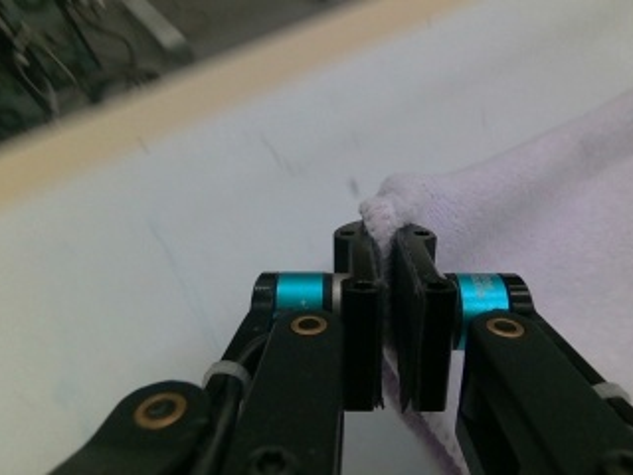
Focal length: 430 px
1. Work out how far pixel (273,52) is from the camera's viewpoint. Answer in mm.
About 279 mm.
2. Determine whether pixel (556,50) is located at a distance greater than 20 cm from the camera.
yes
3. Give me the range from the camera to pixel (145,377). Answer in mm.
I'd estimate 169 mm.
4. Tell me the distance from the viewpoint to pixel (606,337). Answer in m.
Approximately 0.155 m.
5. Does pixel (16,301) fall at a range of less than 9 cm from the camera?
no
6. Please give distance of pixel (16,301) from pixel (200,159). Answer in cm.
I'd say 10.6 cm.
